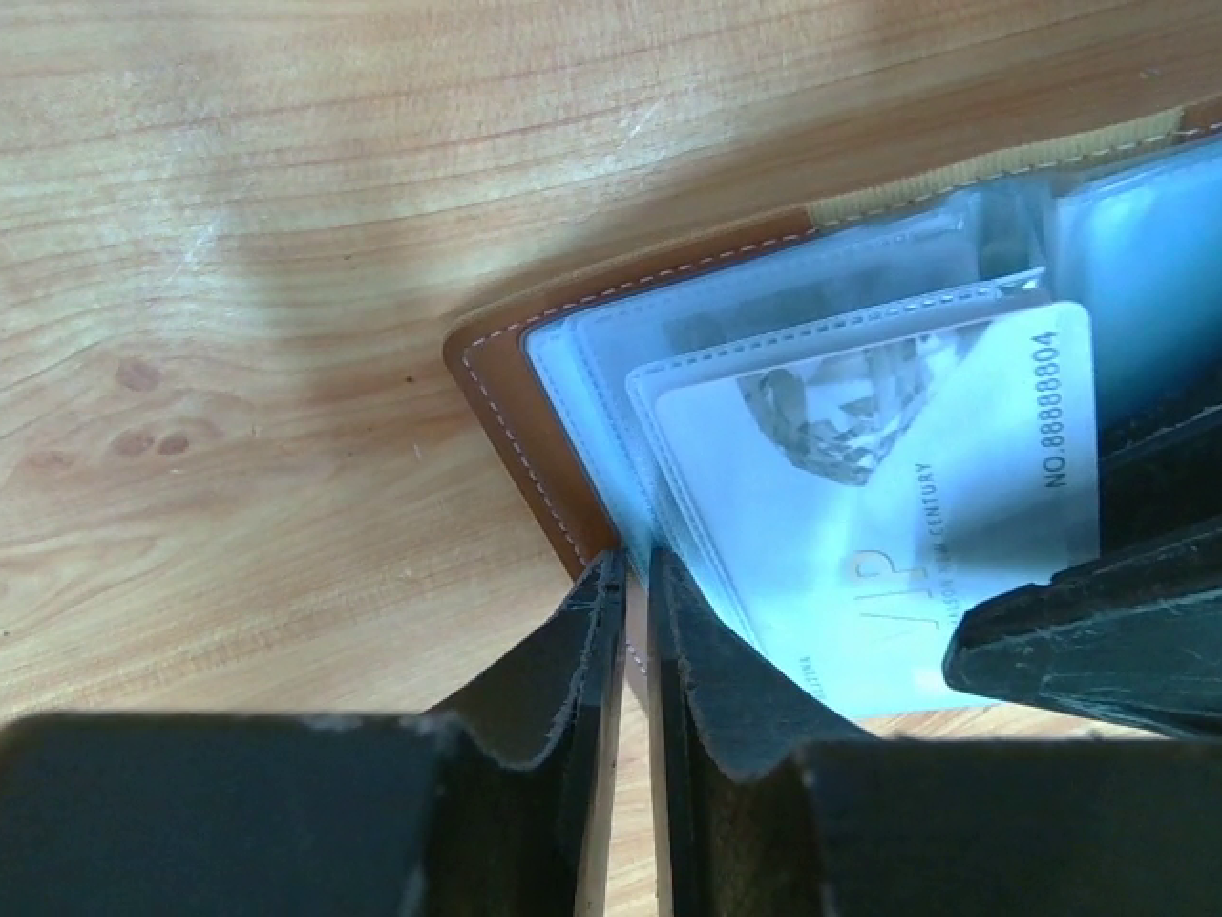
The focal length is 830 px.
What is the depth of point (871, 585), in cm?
13.4
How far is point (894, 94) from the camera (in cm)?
13.0
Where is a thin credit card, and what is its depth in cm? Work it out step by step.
Pixel: (879, 467)
Endpoints: (681, 552), (1097, 491)
Span in pixels = sqrt((1097 - 681)^2 + (552 - 491)^2) = 420 px
Actual span: about 6.3 cm
Depth = focal length * actual span / span in pixels = 830 * 6.3 / 420 = 12.4 cm
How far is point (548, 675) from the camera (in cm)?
8.8
